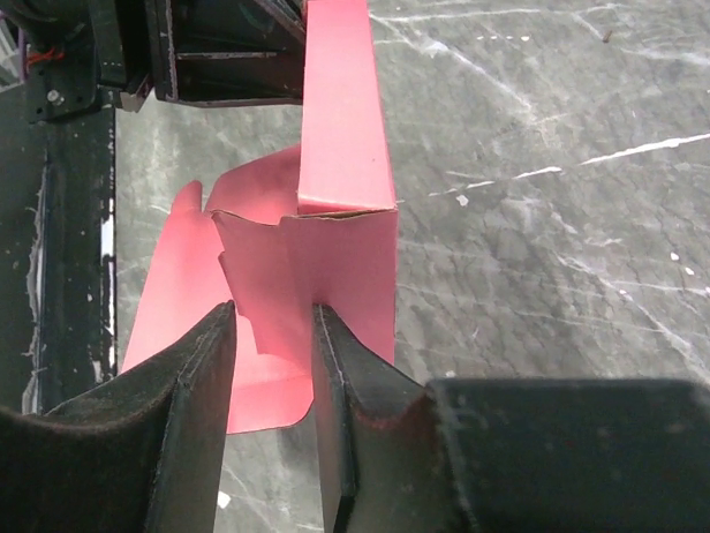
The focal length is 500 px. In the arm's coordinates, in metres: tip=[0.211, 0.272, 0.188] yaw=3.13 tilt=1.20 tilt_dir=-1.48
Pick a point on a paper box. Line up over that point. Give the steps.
Paper box: pixel (285, 247)
Going straight down, the gripper lands at: (288, 326)
Gap right in the picture ≈ 0.007 m
Gap up in the picture ≈ 0.016 m
Picture right, in the arm's axes = (cos(yaw), sin(yaw)) = (cos(3.13), sin(3.13)) = (-1.000, 0.012)
Picture up, in the arm's axes = (-sin(yaw), cos(yaw)) = (-0.012, -1.000)
Move = gap right × picture right + gap up × picture up = 0.007 × (-1.000, 0.012) + 0.016 × (-0.012, -1.000) = (-0.007, -0.016) m
New position = tip + move = (0.211, 0.272) + (-0.007, -0.016) = (0.204, 0.256) m
Length of the move = √((-0.007)² + (-0.016)²) = 0.017 m
Lined up already (within 0.02 m)? 0.017 < 0.02, so yes
